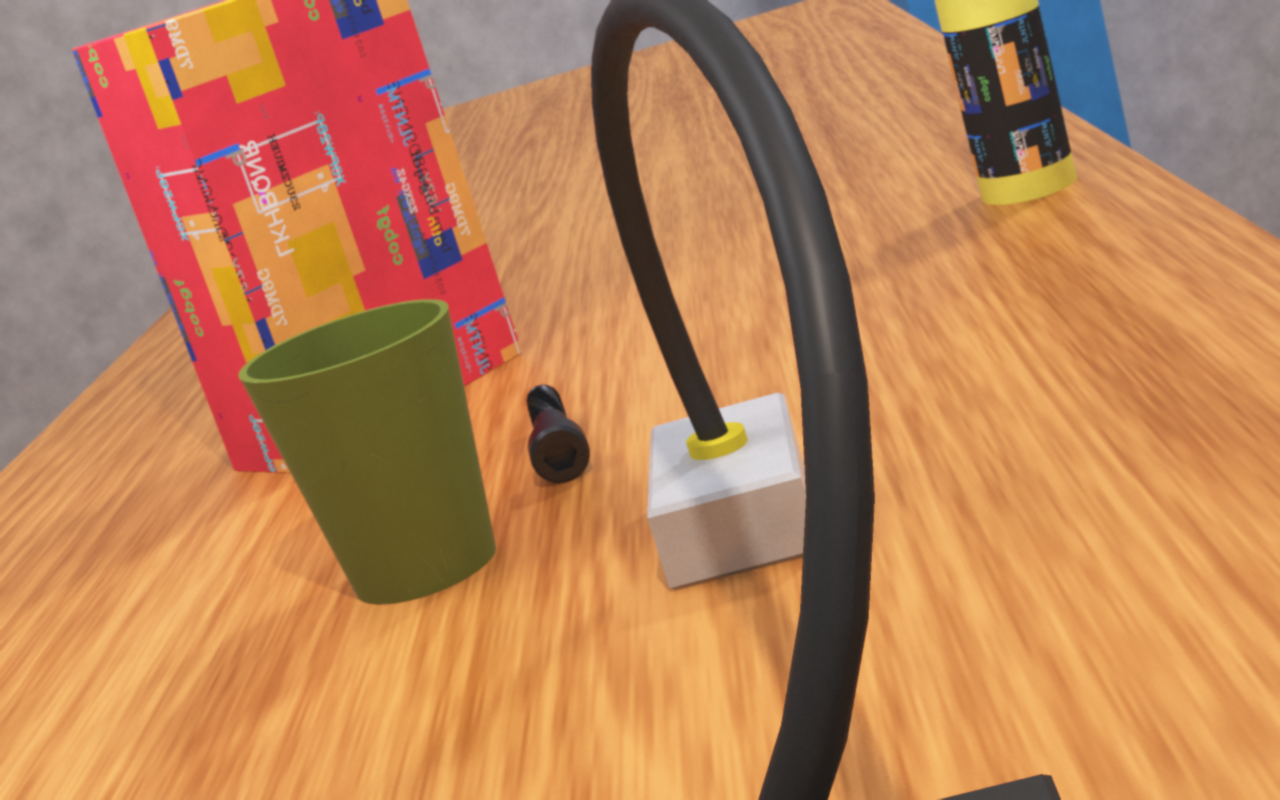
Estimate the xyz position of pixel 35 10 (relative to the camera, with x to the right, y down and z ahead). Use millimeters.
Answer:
(-1037, -668, 2996)

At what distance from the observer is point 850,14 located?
1908 millimetres

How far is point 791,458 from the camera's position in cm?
58.1

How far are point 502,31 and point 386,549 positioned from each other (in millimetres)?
2688

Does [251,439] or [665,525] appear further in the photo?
[251,439]

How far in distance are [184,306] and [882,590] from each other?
1.445 feet

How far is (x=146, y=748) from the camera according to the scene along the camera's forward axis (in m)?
0.586

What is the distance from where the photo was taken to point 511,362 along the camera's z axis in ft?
3.034

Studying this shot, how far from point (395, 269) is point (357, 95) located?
0.286 ft

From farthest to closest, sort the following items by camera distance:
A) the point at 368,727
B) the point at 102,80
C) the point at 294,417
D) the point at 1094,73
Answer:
the point at 1094,73, the point at 102,80, the point at 294,417, the point at 368,727

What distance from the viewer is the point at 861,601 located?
0.275 meters

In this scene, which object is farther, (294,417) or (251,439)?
(251,439)

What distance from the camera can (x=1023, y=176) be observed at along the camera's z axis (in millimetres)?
926

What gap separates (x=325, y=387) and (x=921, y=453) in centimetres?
21.4

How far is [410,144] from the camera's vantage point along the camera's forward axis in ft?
2.890

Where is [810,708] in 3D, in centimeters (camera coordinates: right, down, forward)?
(2.7, 4.9, 27.7)

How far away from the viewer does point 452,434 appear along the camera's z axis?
0.635 m
